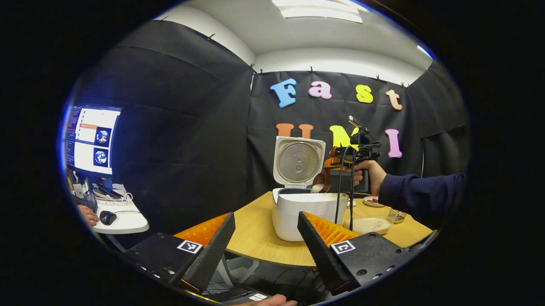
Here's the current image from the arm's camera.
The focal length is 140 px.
How much farther than the round wooden table near (256, 238) is the spot at (165, 185) from the camera?
roughly 22.8 cm
Which is nearer in depth, the spot at (353, 128) or the white rice cooker near (288, 218)?
the white rice cooker near (288, 218)
How much distance separates the camera from the spot at (273, 117)?
roughly 122.4 cm
Between the spot at (201, 171) and the spot at (288, 117), what's closest to the camera?
the spot at (201, 171)
Is the camera more than 40 cm away from the spot at (341, 94)?
yep
How far into the scene is the spot at (174, 133), counting from the camera?
roughly 64.6 cm
